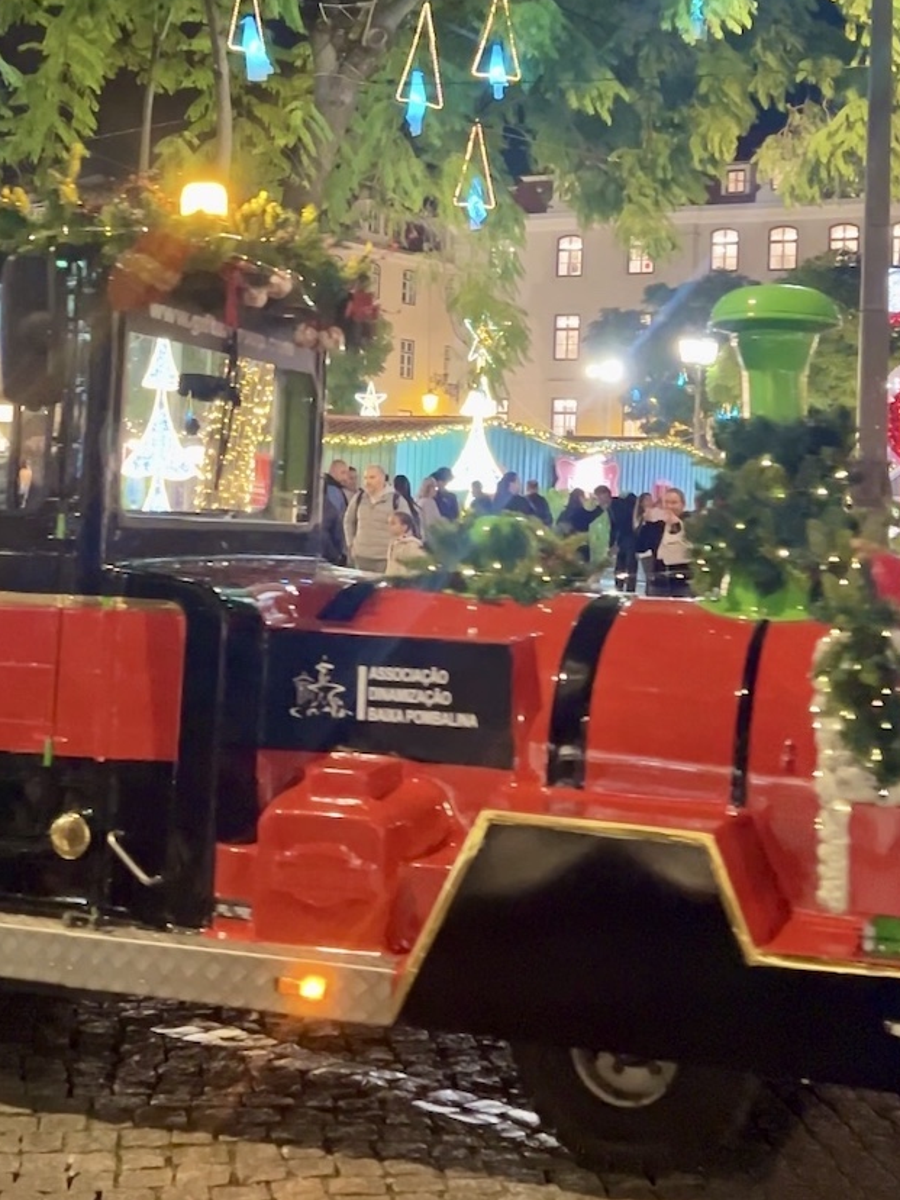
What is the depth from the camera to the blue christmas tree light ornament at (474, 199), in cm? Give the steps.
Edges: (469, 181), (482, 226)
True size across the line of sight ≈ 34.9 cm
Size in the image = √((482 - 469)² + (226 - 181)²) = 47 px
Focal length ≈ 1730 px
Depth = focal length × true size / size in the image = 1730 × 34.9 / 47 = 1284.6 cm
